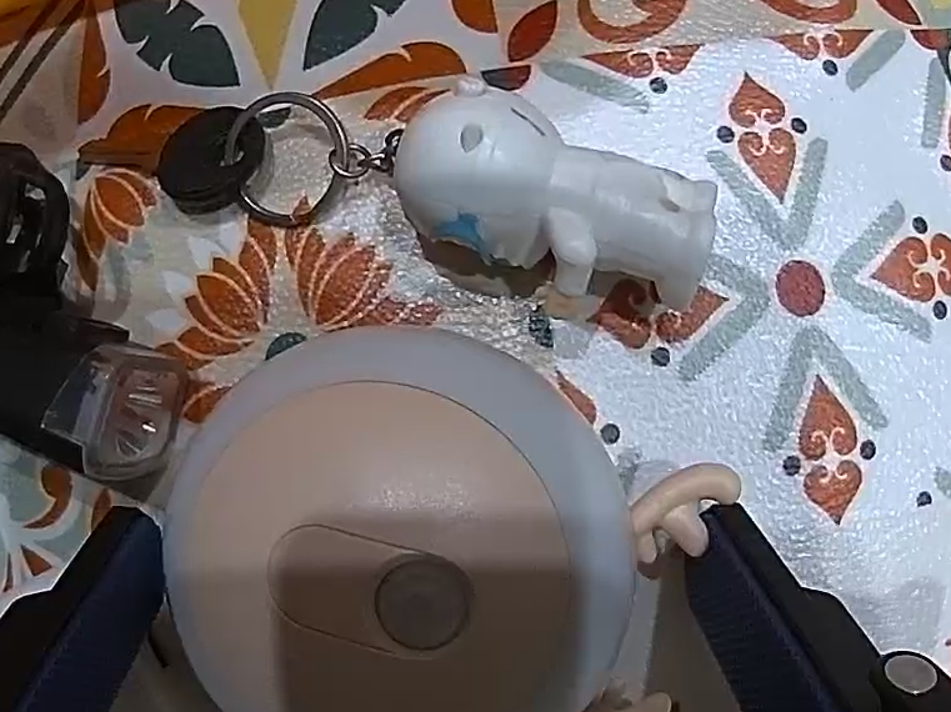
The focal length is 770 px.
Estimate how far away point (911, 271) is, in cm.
12.2
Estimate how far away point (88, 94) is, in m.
0.156
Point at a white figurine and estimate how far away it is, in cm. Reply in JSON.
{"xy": [485, 176], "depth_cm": 11.1}
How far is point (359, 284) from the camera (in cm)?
13.8
